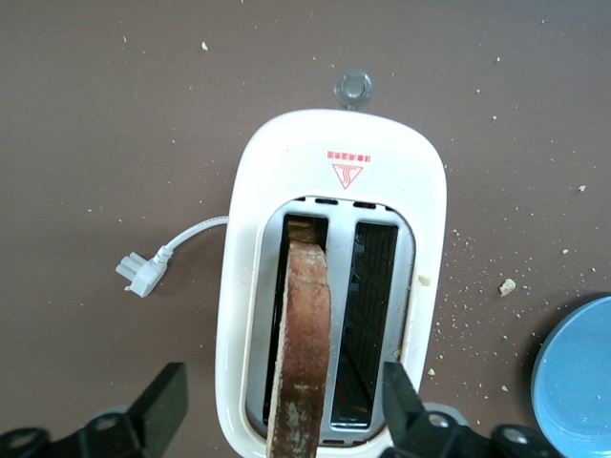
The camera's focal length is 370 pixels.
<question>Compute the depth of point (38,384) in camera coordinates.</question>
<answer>Somewhere near 36.3 centimeters.</answer>
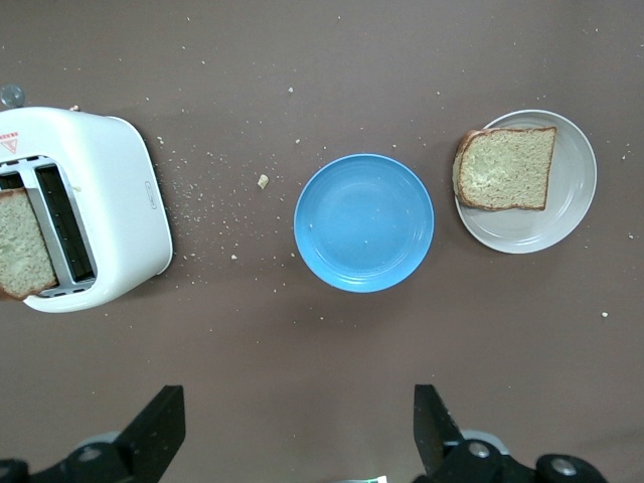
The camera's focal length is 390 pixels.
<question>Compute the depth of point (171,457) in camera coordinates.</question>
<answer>Somewhere near 13.9 centimeters.</answer>
